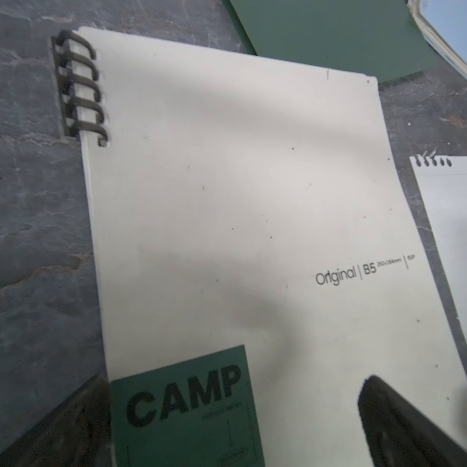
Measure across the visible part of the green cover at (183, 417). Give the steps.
Actual size ≈ 5.6 cm
Edges: (112, 430), (254, 406)
Size in pixels = sqrt((254 - 112)^2 + (430 - 406)^2) = 144 px
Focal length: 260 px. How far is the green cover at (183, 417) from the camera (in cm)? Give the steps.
Depth = focal length * actual size / size in pixels = 260 * 5.6 / 144 = 10.1 cm
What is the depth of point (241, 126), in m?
0.146
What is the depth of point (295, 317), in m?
0.130
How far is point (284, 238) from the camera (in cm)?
13.8
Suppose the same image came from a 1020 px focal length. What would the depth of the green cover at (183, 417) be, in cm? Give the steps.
Depth = focal length * actual size / size in pixels = 1020 * 5.6 / 144 = 39.7 cm
